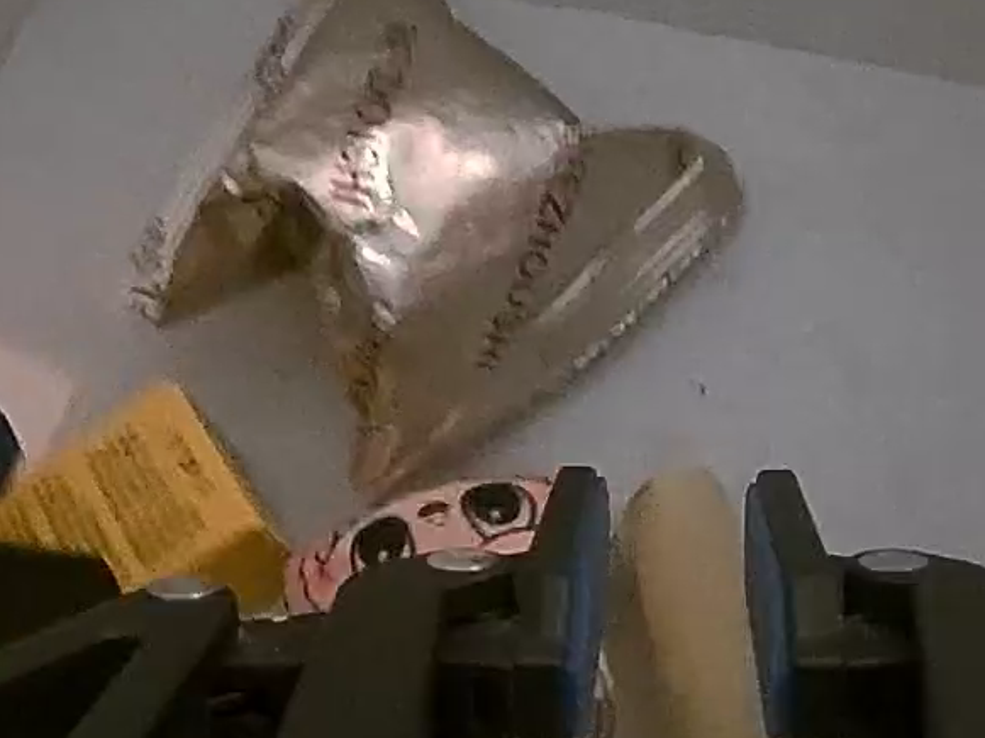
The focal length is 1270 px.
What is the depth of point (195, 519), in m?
0.18
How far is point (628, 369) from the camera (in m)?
0.23
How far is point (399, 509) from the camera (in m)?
0.19
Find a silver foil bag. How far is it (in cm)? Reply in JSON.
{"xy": [477, 240], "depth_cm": 20.0}
